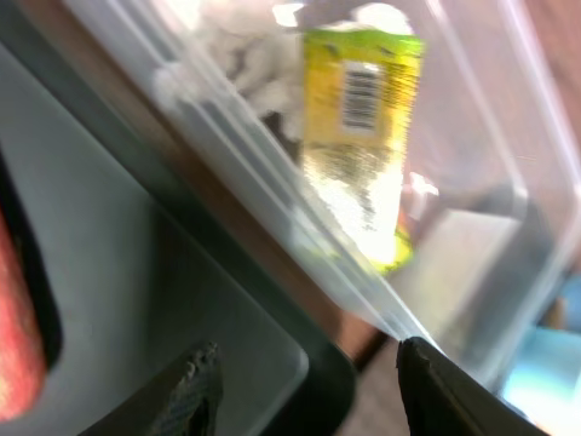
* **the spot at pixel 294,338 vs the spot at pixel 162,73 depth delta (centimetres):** 5
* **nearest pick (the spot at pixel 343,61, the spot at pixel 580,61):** spot at pixel 343,61
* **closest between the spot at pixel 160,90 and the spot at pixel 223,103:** spot at pixel 223,103
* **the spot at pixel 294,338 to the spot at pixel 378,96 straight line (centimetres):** 14
